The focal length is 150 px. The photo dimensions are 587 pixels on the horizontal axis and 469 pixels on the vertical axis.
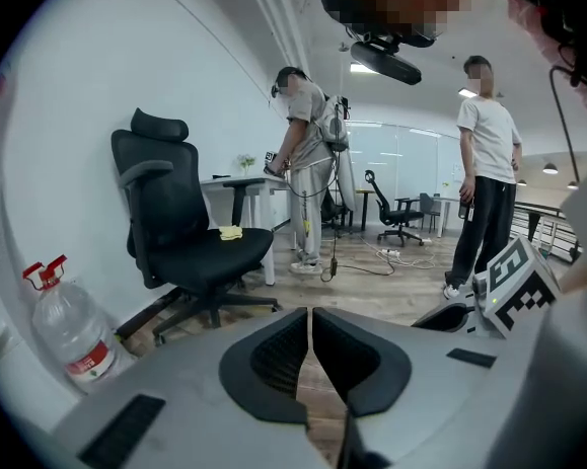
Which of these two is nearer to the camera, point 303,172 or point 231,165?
point 303,172

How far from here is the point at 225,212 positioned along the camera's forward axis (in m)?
1.313

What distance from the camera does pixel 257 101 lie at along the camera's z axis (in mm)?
1586

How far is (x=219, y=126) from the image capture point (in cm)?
110.0

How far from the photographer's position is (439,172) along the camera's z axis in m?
2.509

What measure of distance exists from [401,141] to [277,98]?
2740mm

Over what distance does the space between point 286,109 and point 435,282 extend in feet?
11.757

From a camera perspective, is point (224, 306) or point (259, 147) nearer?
point (224, 306)

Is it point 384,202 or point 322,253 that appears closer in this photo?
point 322,253

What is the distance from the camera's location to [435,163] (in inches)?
98.13

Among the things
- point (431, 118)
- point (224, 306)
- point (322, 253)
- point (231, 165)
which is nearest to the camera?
point (224, 306)

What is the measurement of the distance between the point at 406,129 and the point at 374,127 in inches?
29.74

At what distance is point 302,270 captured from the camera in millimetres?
1209

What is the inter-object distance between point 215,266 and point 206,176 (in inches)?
37.35

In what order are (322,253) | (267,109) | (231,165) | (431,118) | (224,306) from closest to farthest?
(224,306), (231,165), (322,253), (267,109), (431,118)

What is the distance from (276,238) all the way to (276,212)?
616mm

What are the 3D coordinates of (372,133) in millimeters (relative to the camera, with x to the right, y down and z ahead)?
(1696, -2248, 2740)

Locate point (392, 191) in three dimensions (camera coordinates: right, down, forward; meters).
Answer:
(2.173, -0.951, 2.911)

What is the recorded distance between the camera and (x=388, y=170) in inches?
111.56

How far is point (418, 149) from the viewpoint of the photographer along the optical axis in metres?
2.540

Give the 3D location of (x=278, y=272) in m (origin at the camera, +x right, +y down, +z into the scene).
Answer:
(-0.128, 0.320, 1.251)

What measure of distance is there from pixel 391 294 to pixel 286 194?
271.0 cm

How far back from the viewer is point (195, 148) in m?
0.804
